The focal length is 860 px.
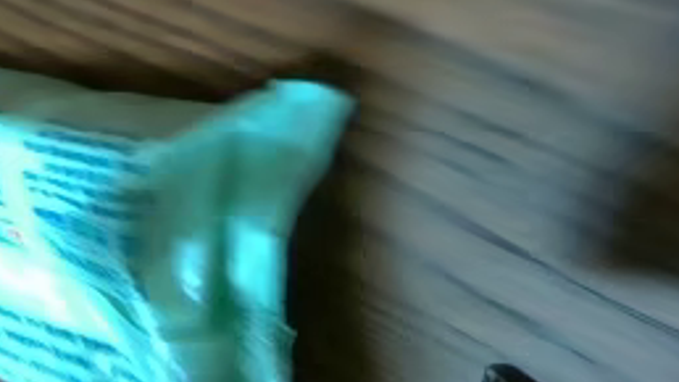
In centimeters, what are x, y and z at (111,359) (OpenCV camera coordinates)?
(-3.5, 2.6, 12.9)

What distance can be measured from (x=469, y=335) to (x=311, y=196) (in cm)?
2.9

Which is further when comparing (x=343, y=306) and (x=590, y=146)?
(x=343, y=306)

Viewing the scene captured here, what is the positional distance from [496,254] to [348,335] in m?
0.032

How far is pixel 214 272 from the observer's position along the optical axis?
0.392ft

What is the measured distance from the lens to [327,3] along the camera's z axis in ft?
0.364

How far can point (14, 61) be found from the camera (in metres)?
0.145

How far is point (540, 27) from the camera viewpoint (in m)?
0.100

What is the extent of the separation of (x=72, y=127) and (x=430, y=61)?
1.96 inches

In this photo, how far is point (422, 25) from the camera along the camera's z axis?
0.106 metres

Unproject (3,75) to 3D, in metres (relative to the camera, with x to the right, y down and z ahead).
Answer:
(-0.058, -0.020, 0.139)

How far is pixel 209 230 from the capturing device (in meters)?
0.117

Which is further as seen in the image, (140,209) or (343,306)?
(343,306)

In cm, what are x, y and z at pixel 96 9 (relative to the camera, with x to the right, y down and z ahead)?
(-3.9, -2.9, 13.0)

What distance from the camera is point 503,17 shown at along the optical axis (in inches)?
4.00

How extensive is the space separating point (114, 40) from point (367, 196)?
0.153ft

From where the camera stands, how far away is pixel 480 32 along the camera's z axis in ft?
0.341

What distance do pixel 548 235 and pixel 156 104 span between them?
56mm

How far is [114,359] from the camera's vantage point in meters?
0.128
